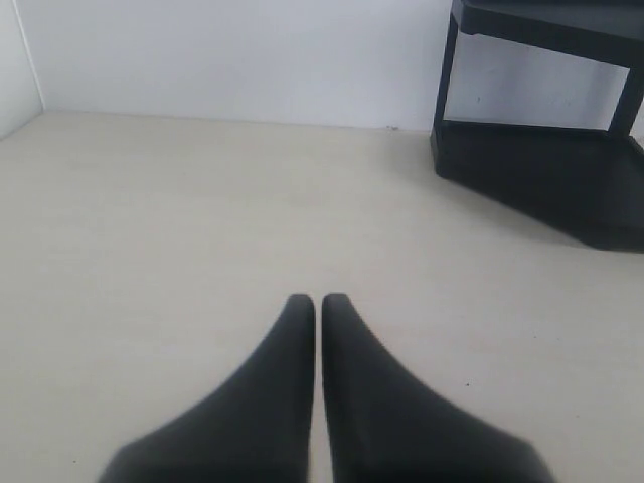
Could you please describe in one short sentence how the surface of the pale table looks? It looks smooth and mostly plain, with a few tiny specks.
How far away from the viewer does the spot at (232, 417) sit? About 64 millimeters from the camera.
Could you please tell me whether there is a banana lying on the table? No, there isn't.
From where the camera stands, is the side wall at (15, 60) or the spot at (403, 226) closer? The spot at (403, 226) is closer.
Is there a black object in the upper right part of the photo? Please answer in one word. Yes
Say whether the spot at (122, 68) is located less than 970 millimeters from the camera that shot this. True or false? true
